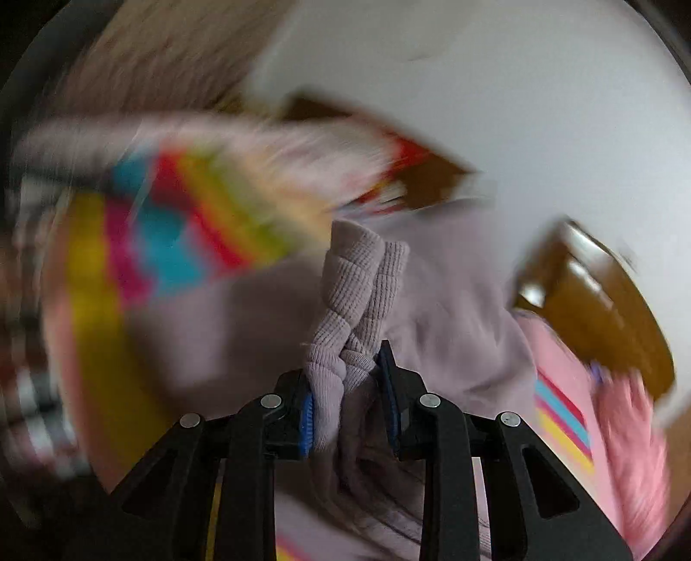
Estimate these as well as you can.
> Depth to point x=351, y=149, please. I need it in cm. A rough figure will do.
roughly 115 centimetres
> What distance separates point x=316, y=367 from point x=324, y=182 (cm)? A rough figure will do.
roughly 98 centimetres
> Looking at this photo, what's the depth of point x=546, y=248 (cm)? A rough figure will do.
roughly 120 centimetres
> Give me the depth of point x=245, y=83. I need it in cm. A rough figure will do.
roughly 159 centimetres
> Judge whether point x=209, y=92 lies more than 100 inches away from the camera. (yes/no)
no
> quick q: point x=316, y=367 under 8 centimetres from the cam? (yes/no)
no
